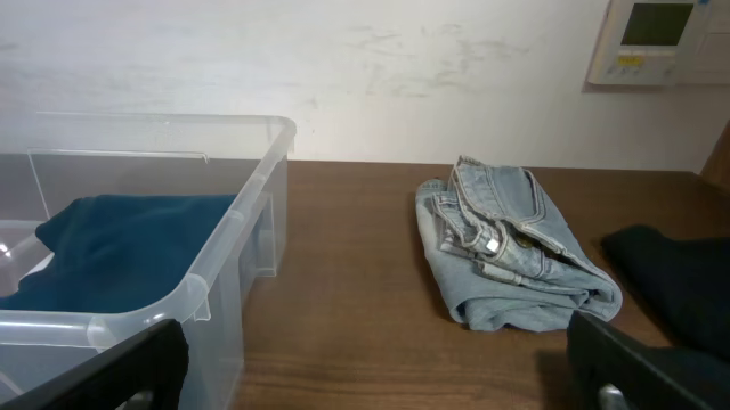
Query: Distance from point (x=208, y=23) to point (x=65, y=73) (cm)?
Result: 24.5
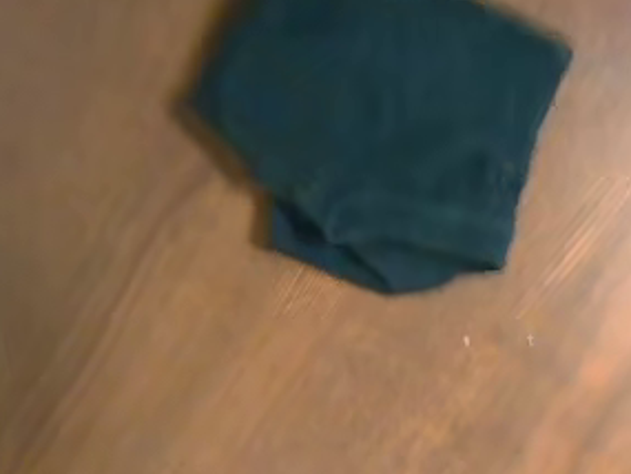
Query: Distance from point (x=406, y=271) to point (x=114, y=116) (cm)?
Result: 19.0
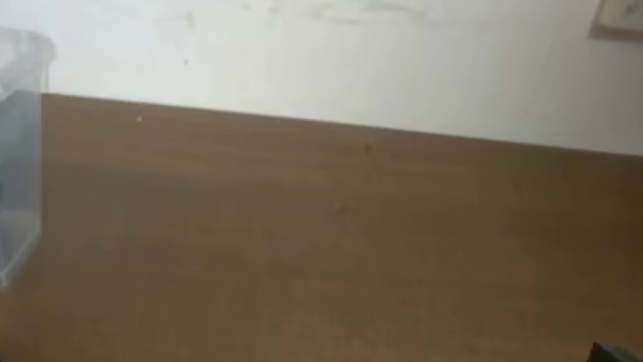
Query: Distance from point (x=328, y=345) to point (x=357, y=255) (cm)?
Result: 9.7
